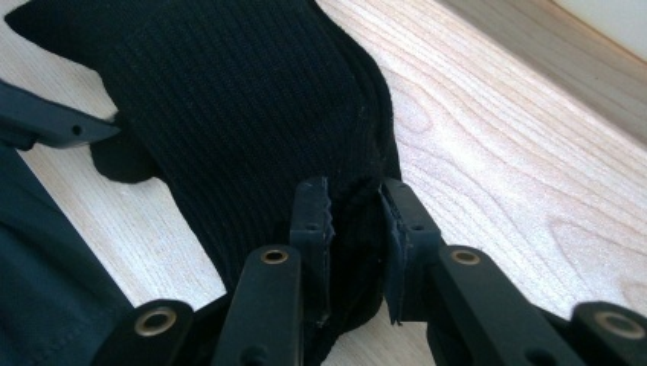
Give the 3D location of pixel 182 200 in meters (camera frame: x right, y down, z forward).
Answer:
(-0.041, 0.005, 0.097)

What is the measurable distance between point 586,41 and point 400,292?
121 millimetres

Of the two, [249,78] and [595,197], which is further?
[595,197]

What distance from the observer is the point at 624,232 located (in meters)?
0.110

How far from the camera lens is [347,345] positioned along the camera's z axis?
115 mm

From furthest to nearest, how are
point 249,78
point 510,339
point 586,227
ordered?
1. point 586,227
2. point 249,78
3. point 510,339

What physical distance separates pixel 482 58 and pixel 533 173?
0.156ft

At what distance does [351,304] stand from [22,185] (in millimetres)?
253

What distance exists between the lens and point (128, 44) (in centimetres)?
8.4

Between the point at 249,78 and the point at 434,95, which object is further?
the point at 434,95

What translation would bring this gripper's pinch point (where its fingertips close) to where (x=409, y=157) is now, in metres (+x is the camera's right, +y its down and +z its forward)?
(0.024, -0.016, 0.014)

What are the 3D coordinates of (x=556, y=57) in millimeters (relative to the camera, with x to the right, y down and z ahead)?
(87, -47, 123)

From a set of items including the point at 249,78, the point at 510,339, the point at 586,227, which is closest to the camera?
the point at 510,339

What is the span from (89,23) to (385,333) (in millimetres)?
131

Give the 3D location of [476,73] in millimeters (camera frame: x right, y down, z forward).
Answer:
(59, -42, 127)

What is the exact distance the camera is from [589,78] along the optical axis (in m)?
0.120

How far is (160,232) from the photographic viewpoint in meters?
0.136

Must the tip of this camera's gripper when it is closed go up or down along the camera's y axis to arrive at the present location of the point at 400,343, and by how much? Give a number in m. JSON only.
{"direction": "down", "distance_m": 0.049}

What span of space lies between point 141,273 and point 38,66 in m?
0.118

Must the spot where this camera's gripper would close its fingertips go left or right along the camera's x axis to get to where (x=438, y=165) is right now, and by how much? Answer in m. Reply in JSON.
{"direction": "right", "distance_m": 0.034}

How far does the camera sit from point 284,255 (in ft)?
0.227

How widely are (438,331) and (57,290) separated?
242 mm

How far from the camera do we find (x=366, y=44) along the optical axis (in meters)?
0.136

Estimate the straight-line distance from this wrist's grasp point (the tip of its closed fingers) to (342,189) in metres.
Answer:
0.021

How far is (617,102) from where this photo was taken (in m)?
0.117

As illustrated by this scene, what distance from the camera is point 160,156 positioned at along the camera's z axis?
0.304 feet

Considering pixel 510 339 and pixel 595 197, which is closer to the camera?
pixel 510 339
